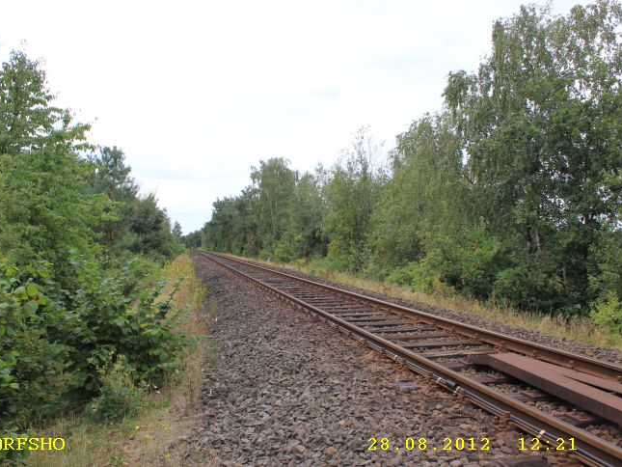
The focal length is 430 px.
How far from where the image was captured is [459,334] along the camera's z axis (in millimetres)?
7322

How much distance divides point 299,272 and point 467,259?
9979mm

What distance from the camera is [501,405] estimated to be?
4017 mm

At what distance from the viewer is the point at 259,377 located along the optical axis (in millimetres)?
5766

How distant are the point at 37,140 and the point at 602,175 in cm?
1813

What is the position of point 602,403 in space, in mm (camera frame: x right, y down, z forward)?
(2514, 1469, 3671)

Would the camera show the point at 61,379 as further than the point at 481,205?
No

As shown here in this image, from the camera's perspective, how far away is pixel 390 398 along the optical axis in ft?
15.2

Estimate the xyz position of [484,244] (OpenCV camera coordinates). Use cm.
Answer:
(753, 48, 1854)

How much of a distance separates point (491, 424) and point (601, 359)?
337 centimetres

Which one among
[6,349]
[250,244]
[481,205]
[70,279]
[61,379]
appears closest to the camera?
[6,349]

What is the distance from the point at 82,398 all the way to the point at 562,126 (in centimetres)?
1762

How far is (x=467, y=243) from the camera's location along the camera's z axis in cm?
1946

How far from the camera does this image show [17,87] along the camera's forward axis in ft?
38.0

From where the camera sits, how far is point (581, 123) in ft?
52.2

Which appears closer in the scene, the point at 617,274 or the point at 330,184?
the point at 617,274

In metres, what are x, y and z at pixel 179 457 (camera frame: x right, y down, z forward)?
(-1.13, 1.94, 3.76)

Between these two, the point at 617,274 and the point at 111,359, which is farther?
the point at 617,274

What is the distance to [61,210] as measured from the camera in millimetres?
11322

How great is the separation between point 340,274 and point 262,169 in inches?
1406

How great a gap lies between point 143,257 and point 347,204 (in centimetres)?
1345

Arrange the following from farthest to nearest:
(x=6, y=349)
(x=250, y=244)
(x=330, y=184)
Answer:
1. (x=250, y=244)
2. (x=330, y=184)
3. (x=6, y=349)

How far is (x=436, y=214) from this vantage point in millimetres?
21867
